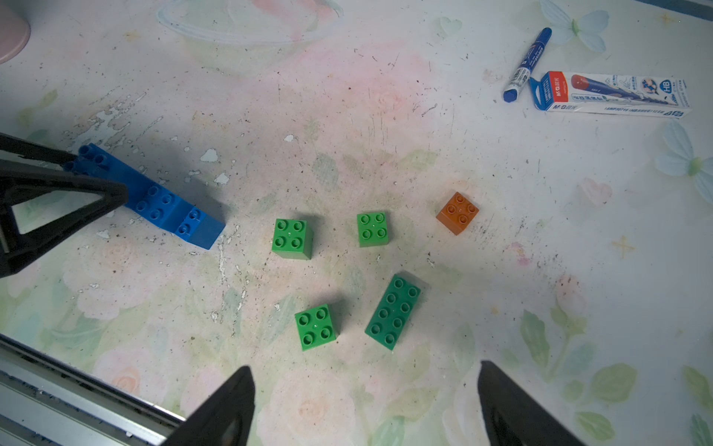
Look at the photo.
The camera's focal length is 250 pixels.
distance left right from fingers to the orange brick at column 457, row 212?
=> 10.6 centimetres right
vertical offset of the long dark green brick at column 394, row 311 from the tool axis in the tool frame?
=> 9.2 centimetres down
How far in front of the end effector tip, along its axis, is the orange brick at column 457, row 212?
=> Approximately 19.4 centimetres
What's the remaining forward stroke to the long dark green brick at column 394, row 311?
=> Approximately 12.8 centimetres
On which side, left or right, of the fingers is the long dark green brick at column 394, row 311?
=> Right
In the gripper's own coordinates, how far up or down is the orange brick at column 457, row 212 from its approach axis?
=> 2.0 centimetres down
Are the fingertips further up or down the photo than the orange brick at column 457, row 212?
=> Down
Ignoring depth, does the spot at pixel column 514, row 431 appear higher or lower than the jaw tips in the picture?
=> Lower
